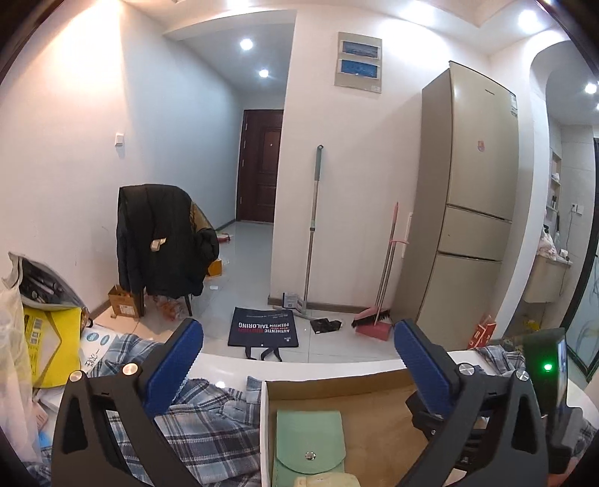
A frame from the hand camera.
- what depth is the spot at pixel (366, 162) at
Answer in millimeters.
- Approx. 1372 millimeters
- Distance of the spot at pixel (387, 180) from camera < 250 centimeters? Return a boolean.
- True
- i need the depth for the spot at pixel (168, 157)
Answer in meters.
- Approx. 1.935 meters
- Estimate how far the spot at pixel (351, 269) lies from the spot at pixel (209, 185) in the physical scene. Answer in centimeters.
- Approx. 240.8 centimeters
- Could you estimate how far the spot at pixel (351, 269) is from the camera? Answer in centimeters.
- Approx. 159.9 centimeters
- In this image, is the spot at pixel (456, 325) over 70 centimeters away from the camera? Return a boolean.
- True
